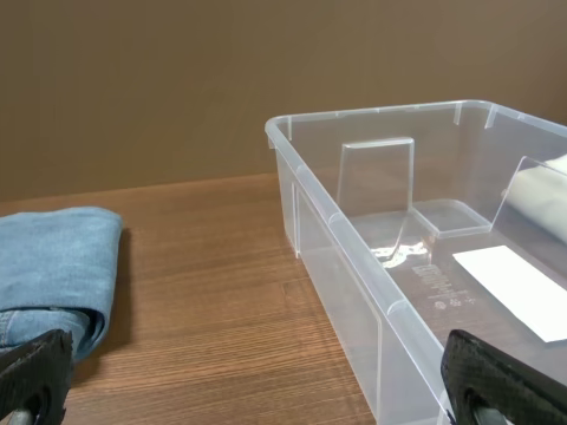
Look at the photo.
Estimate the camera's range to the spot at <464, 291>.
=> 14.5 inches
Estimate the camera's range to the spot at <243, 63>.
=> 21.3 inches
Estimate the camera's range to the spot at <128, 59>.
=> 19.9 inches
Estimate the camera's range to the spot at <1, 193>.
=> 21.8 inches
